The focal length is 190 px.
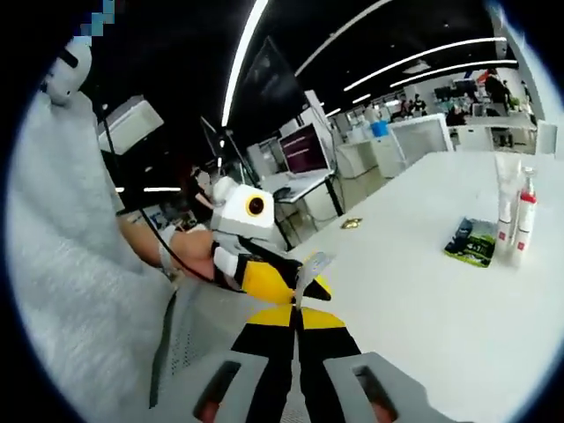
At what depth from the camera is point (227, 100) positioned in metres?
2.638

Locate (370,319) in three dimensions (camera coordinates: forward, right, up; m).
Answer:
(0.262, 0.128, -0.166)

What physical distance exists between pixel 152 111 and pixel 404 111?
581.4cm

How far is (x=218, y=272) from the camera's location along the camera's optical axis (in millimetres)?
242

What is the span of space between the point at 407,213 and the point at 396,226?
2.67 inches

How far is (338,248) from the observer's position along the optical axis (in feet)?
1.640

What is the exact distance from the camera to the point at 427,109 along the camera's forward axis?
3506 mm

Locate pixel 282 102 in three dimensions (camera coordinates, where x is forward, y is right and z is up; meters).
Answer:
(0.663, -0.048, 0.489)

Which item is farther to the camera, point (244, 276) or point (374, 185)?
point (374, 185)

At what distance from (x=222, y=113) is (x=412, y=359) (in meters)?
4.110

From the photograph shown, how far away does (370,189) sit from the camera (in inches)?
107.97

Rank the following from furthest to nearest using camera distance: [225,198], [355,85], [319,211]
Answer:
[355,85], [319,211], [225,198]

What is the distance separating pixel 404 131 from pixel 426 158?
29.1 centimetres

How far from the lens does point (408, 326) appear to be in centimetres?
21.1

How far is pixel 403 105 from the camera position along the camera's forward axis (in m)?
3.950

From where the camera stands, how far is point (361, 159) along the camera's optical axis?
358.2 centimetres

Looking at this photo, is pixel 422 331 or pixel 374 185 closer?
pixel 422 331
